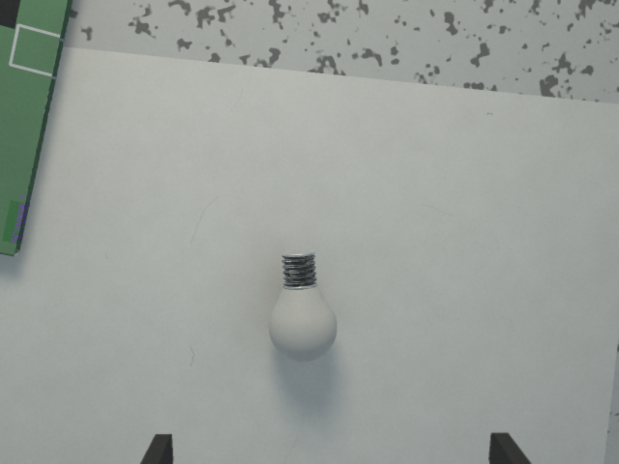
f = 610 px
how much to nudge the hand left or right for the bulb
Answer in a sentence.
It comes to 0.3 inches left.

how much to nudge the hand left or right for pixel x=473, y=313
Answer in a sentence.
It comes to 3.4 inches right.

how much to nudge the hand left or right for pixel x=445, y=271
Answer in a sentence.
It comes to 2.8 inches right.

